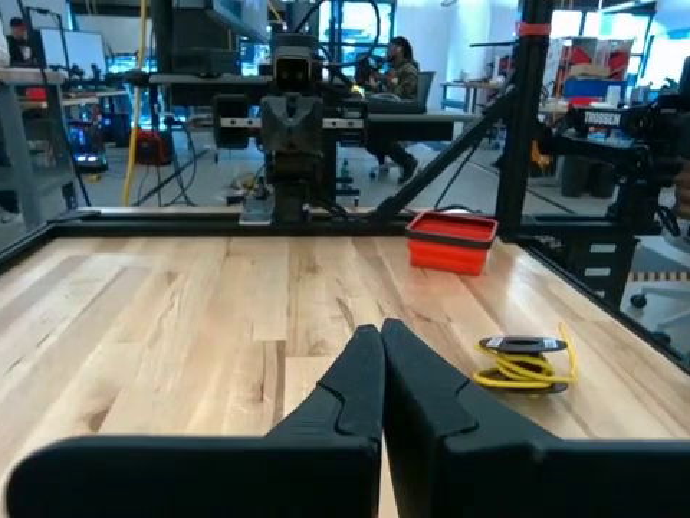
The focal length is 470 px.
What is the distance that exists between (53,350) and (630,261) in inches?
34.92

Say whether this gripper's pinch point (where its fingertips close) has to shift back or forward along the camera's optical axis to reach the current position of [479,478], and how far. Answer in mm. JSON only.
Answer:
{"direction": "back", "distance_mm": 61}

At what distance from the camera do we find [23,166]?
235.9cm

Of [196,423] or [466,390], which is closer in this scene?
[466,390]

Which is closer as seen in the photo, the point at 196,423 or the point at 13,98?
the point at 196,423

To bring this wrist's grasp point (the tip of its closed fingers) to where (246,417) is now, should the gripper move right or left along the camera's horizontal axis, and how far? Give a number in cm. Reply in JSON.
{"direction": "left", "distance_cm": 8.5}

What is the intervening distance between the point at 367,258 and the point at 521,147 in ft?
1.010

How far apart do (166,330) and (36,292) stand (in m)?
0.198

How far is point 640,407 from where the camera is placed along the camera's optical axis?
38.3 centimetres

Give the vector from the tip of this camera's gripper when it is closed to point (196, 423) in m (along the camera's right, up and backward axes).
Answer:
(-0.122, -0.105, -0.241)

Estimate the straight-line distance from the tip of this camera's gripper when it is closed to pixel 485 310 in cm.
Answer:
46.1

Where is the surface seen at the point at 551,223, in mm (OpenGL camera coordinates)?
(362, 62, -820)

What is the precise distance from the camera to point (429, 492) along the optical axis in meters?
0.066

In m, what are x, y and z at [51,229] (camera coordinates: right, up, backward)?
(-0.456, 0.046, -0.714)

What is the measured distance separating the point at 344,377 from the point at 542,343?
35.8cm

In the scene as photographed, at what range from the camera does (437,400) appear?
0.221 ft

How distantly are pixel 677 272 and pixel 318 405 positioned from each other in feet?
8.743

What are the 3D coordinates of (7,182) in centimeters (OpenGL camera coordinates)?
(-190.9, 43.6, -259.6)

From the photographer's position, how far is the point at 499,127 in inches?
33.64

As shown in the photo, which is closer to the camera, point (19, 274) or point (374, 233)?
point (19, 274)

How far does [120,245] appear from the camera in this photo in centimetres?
70.3

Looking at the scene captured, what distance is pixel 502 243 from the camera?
764 mm

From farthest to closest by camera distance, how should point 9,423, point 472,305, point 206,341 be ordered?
point 472,305 → point 206,341 → point 9,423

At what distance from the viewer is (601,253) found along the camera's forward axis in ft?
2.725

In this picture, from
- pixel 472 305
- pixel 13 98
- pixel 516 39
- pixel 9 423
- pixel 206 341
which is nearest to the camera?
pixel 9 423

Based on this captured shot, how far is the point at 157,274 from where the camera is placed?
0.609 meters

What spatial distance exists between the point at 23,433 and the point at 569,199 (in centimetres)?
396.0
